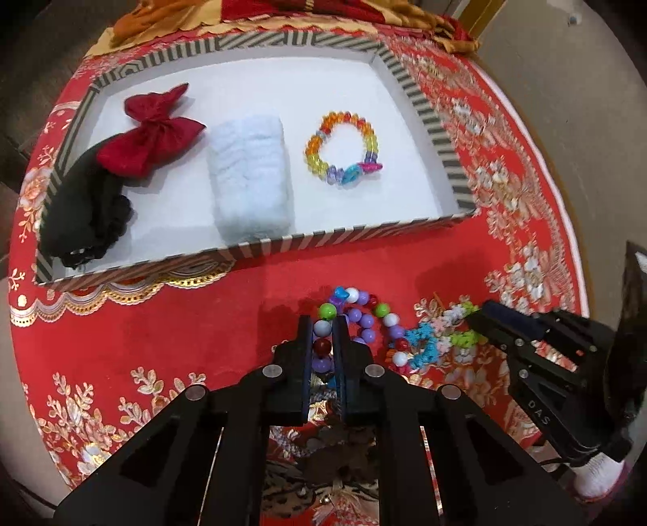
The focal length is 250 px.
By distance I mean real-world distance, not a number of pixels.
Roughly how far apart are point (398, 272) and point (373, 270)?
0.066 feet

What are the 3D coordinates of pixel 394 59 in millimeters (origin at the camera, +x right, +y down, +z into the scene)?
(79, -217, 188)

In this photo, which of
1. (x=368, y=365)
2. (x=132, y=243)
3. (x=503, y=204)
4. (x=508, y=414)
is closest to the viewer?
(x=368, y=365)

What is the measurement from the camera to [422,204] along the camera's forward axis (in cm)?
18.8

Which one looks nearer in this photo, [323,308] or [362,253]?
[323,308]

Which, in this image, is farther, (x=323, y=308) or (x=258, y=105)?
(x=258, y=105)

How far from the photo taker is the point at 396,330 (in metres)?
0.154

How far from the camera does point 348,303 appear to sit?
0.157 meters

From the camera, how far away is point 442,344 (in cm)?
16.7

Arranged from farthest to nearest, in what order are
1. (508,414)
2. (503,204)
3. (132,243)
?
(503,204)
(508,414)
(132,243)

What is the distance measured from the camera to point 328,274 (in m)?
0.163

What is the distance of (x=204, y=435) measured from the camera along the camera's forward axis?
0.054 m

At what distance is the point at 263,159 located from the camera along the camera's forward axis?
131mm

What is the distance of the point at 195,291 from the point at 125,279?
5.7cm

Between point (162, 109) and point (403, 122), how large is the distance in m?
0.221

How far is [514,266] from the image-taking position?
0.203 m

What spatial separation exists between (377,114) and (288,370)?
0.741 ft

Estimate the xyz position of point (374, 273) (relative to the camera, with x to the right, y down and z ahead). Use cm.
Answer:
(3.8, 0.6, 16.9)

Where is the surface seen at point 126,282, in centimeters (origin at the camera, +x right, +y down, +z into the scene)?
(-13.4, 1.2, 13.4)

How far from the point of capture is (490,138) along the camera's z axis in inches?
9.70

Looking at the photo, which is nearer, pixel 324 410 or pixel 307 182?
pixel 324 410

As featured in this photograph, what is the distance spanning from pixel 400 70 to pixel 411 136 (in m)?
0.079

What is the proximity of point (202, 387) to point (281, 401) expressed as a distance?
2.6 centimetres
